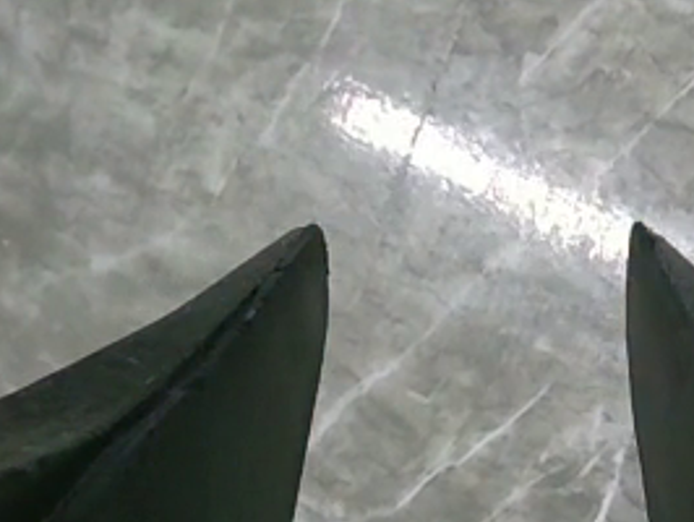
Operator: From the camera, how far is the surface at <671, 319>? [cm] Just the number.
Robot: 10.6
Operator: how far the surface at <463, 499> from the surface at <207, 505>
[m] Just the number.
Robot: 0.171
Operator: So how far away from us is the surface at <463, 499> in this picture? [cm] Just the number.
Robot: 26.1
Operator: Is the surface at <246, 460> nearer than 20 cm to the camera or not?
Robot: Yes.
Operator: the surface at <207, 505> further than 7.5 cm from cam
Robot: Yes.
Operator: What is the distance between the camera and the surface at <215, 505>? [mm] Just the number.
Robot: 102
